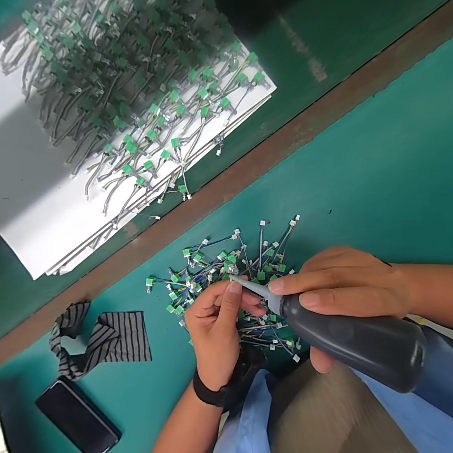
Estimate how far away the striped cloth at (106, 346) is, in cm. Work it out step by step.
Edges: (49, 342), (148, 342)
Physical span ≈ 16.8 cm
Span in the image = 148 - 49 = 99 px
Focal length ≈ 200 px
Depth = focal length · physical span / span in the image = 200 · 16.8 / 99 = 33.9 cm
